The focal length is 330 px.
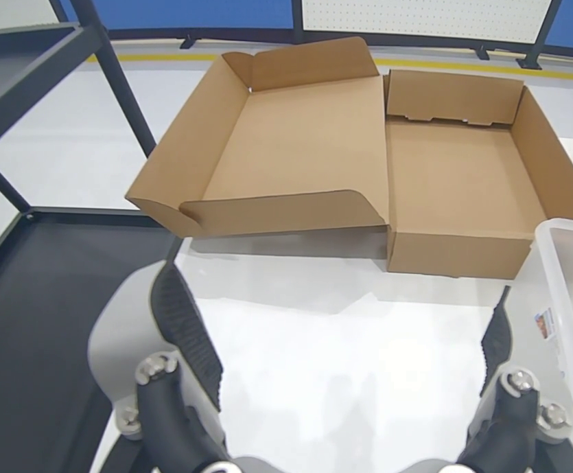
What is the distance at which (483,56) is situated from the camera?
6.281 feet

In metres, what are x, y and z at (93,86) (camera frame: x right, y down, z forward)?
(-0.979, -0.757, 1.824)

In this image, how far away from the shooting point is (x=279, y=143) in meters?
0.430

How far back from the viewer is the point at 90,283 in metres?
0.600

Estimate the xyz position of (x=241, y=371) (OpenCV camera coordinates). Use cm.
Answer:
(-4.0, 12.0, 28.7)

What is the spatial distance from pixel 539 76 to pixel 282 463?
2.348m

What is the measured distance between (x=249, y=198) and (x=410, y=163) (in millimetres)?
270

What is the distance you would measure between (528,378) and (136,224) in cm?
70.6

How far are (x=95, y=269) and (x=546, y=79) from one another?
2.324 meters

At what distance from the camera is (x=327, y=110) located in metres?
0.453

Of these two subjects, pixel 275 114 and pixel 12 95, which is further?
pixel 275 114

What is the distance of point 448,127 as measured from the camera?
0.502m

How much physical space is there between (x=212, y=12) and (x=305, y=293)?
2113 mm

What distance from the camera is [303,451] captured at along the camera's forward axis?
23.8 cm

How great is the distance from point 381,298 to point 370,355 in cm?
6.2

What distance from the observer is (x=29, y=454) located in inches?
16.31

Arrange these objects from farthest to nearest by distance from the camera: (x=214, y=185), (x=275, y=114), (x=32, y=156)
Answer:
1. (x=32, y=156)
2. (x=275, y=114)
3. (x=214, y=185)

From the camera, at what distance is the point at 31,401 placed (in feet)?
1.529

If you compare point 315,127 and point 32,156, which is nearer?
point 315,127

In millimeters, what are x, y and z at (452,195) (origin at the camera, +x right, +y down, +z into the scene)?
(212, -53, 406)

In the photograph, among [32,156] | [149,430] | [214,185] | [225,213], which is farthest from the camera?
[32,156]

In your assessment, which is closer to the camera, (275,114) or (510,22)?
(275,114)

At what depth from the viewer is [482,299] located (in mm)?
306
